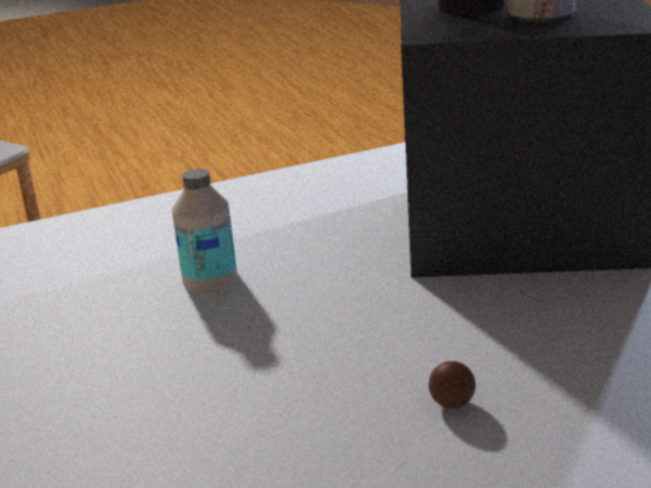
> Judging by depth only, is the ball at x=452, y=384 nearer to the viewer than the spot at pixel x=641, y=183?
yes
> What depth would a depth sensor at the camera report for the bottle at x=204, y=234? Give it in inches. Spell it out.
forty-five inches
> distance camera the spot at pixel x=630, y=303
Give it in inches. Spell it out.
forty-two inches
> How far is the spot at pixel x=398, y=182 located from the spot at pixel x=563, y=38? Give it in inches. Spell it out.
seventeen inches
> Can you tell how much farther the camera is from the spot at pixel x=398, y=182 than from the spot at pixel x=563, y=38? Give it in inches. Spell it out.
fifteen inches
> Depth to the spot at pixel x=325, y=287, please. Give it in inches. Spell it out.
forty-six inches
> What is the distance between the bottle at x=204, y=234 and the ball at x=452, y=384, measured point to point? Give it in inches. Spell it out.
fourteen inches
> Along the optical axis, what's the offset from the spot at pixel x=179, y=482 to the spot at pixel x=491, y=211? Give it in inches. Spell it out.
ten inches
